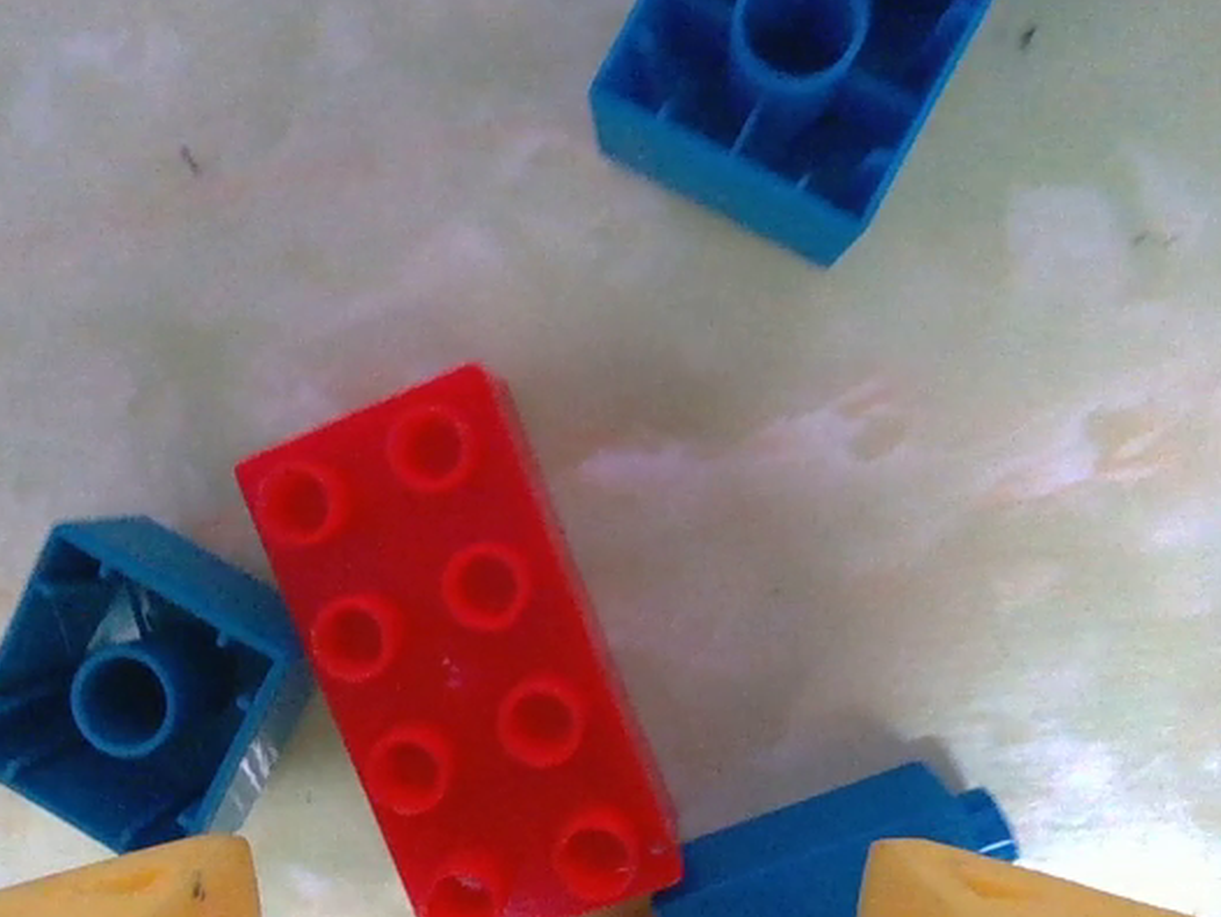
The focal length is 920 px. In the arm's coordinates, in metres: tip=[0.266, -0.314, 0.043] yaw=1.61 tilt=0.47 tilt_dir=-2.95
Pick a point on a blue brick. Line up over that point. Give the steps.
Blue brick: pixel (774, 103)
Where the gripper would land: (560, 809)
Gap right in the picture ≈ 0.021 m
Gap up in the picture ≈ 0.076 m
Picture right, in the arm's axes = (cos(yaw), sin(yaw)) = (cos(1.61), sin(1.61)) = (-0.039, 0.999)
Picture up, in the arm's axes = (-sin(yaw), cos(yaw)) = (-0.999, -0.039)
Move = gap right × picture right + gap up × picture up = 0.021 × (-0.039, 0.999) + 0.076 × (-0.999, -0.039) = (-0.077, 0.018) m
Target = tip + move = (0.266, -0.314) + (-0.077, 0.018) = (0.189, -0.296) m
Distance to move = √((-0.077)² + 0.018²) = 0.079 m
Lined up before moving (within 0.02 m)? 0.079 ≥ 0.02, so no
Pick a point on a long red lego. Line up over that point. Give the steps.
Long red lego: pixel (402, 518)
Where the gripper would land: (560, 809)
Gap right in the picture ≈ -0.018 m
Gap up in the picture ≈ 0.032 m
Picture right, in the arm's axes = (cos(yaw), sin(yaw)) = (cos(1.61), sin(1.61)) = (-0.039, 0.999)
Picture up, in the arm's axes = (-sin(yaw), cos(yaw)) = (-0.999, -0.039)
Move = gap right × picture right + gap up × picture up = -0.018 × (-0.039, 0.999) + 0.032 × (-0.999, -0.039) = (-0.031, -0.019) m
Target = tip + move = (0.266, -0.314) + (-0.031, -0.019) = (0.235, -0.333) m
Distance to move = √((-0.031)² + (-0.019)²) = 0.036 m
Lined up before moving (within 0.02 m)? 0.036 ≥ 0.02, so no
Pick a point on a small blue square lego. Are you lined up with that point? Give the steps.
Small blue square lego: pixel (145, 688)
Where the gripper would land: (560, 809)
Gap right in the picture ≈ -0.055 m
Gap up in the picture ≈ 0.009 m
Picture right, in the arm's axes = (cos(yaw), sin(yaw)) = (cos(1.61), sin(1.61)) = (-0.039, 0.999)
Picture up, in the arm's axes = (-sin(yaw), cos(yaw)) = (-0.999, -0.039)
Move = gap right × picture right + gap up × picture up = -0.055 × (-0.039, 0.999) + 0.009 × (-0.999, -0.039) = (-0.007, -0.055) m
Target = tip + move = (0.266, -0.314) + (-0.007, -0.055) = (0.259, -0.369) m
Distance to move = √((-0.007)² + (-0.055)²) = 0.055 m
Lined up (within 0.02 m)? 0.055 ≥ 0.02, so no
